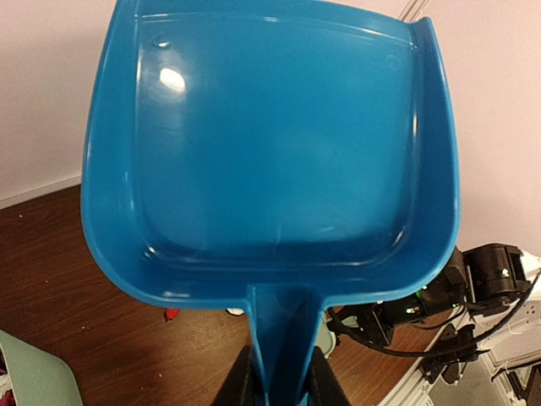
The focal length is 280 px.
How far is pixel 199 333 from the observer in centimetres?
45.2

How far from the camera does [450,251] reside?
0.258 ft

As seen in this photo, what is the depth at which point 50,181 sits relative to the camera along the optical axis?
0.474 m

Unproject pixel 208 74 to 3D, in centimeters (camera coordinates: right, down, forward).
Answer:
(-2.5, -4.9, 9.2)

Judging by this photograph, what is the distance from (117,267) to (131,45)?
7.8cm

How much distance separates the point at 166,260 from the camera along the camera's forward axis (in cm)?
8.9

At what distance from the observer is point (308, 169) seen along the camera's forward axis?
9.7 cm

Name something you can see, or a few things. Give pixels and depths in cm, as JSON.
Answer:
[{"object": "empty pan", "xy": [270, 145], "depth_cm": 9.5}]

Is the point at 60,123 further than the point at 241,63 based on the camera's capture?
Yes

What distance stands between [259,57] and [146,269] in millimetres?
82

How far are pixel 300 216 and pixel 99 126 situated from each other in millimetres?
71

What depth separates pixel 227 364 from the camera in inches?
17.34

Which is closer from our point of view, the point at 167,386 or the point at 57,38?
the point at 57,38

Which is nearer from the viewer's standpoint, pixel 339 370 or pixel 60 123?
pixel 60 123

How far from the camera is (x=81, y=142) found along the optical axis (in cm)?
46.6

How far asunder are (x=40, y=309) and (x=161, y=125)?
1.617 ft

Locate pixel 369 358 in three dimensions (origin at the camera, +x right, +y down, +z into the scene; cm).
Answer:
(20.0, 31.7, 53.9)

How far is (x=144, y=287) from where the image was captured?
69 mm
